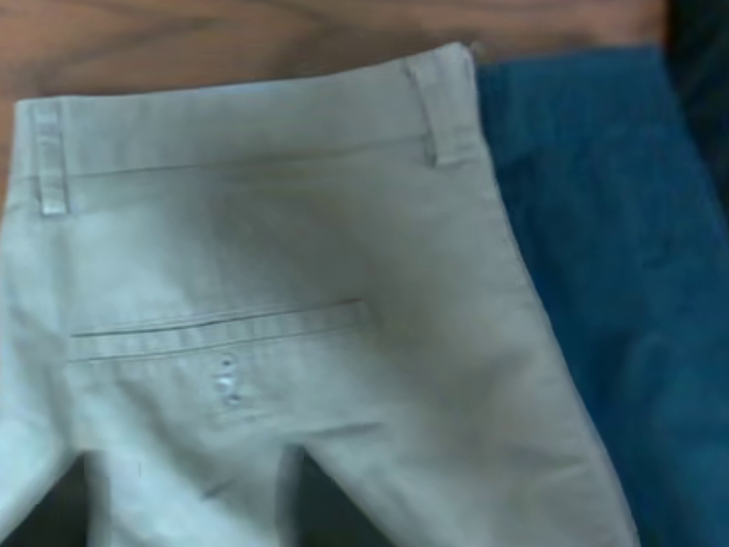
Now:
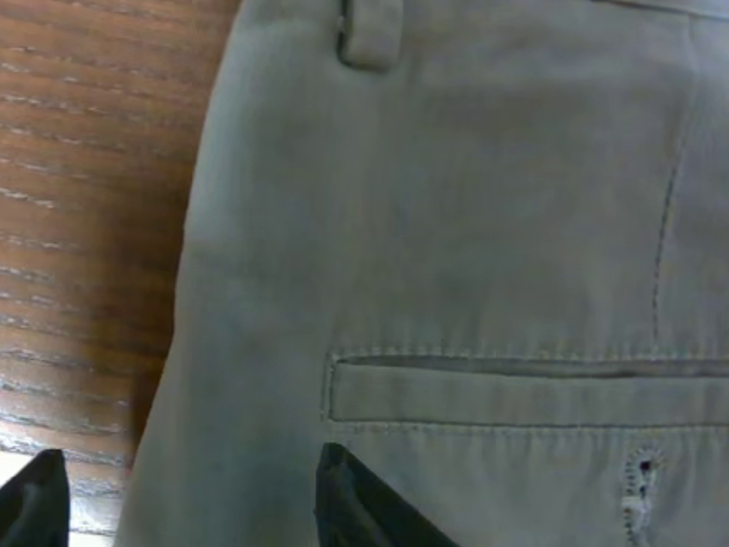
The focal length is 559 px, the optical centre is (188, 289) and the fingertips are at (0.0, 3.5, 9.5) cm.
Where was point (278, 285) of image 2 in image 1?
[32, 317]
